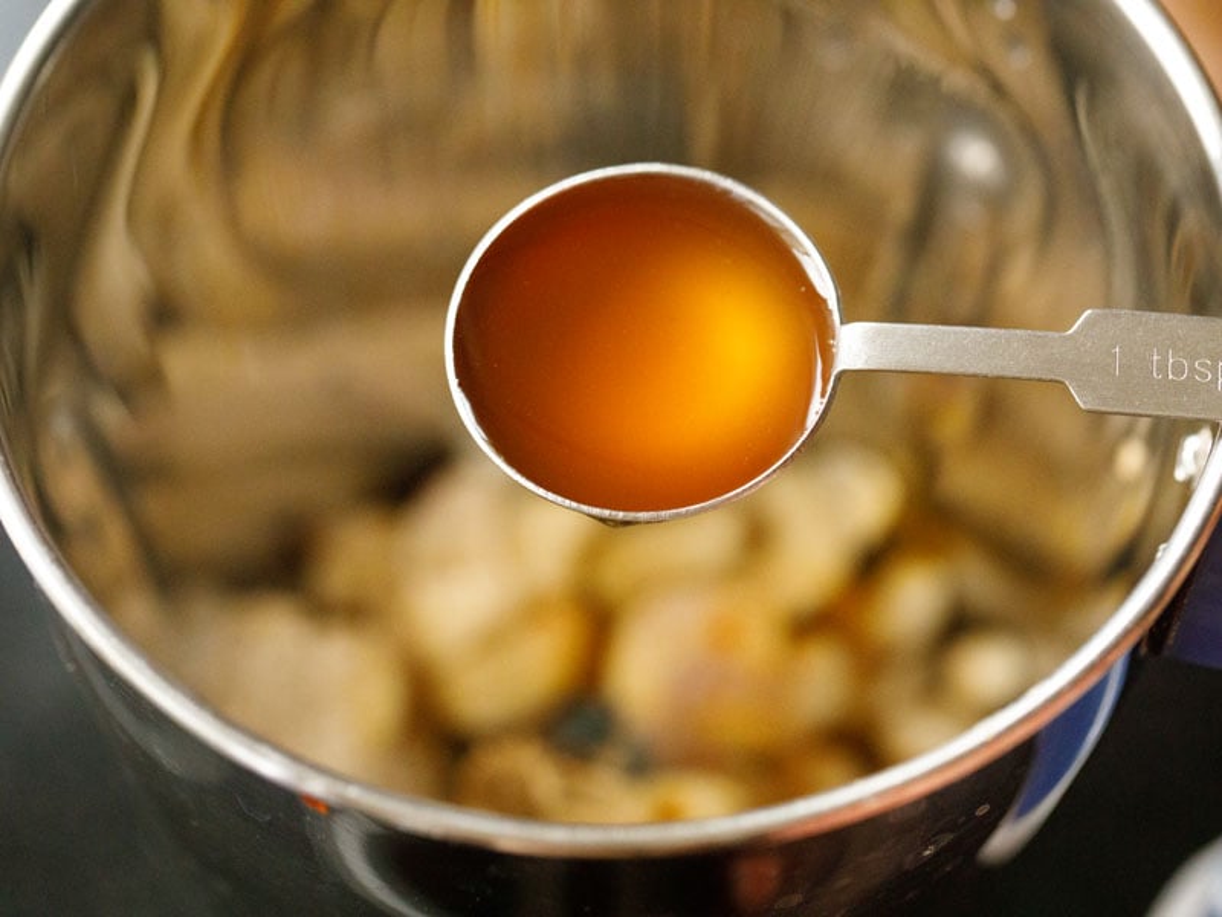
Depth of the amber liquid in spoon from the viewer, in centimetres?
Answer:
Depth: 25.5 cm.
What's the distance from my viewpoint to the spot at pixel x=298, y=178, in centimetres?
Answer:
I'd estimate 28.2 cm.
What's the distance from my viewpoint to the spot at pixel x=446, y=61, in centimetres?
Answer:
It's roughly 27.9 cm from the lens.
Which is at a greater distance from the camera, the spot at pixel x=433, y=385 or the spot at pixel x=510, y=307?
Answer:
The spot at pixel x=433, y=385 is the farther one.
